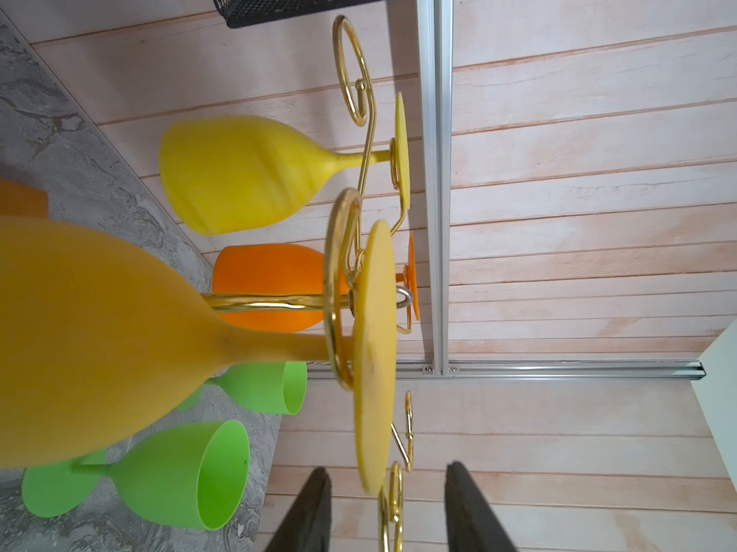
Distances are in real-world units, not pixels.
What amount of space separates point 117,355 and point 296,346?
1.94 inches

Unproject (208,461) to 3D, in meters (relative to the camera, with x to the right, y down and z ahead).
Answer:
(-0.152, 0.167, 0.331)

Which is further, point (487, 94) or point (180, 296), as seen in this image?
point (487, 94)

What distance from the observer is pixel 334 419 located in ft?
2.60

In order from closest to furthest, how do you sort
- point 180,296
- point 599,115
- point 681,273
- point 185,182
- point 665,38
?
1. point 180,296
2. point 185,182
3. point 665,38
4. point 599,115
5. point 681,273

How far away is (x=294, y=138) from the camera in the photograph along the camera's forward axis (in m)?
0.23

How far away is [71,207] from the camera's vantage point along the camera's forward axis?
356mm

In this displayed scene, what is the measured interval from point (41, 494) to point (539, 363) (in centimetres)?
81.6

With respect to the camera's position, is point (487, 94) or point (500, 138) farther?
point (500, 138)

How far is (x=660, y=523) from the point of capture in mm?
593

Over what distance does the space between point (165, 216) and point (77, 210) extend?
0.12 m

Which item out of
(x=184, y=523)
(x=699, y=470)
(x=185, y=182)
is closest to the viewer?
(x=185, y=182)

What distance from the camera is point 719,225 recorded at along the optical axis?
1.511 ft

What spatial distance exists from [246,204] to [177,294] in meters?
0.13

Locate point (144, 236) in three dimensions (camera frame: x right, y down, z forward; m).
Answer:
(-0.274, -0.045, 0.438)

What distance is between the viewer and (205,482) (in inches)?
12.85

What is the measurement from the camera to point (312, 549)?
7.0cm

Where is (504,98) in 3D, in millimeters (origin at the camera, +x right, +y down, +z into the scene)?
(147, -178, 362)

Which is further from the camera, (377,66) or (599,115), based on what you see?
(599,115)

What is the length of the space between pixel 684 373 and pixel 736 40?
0.66 meters

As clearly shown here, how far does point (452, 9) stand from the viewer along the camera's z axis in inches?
10.72

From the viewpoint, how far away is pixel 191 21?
12.88 inches

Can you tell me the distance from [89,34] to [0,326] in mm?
373
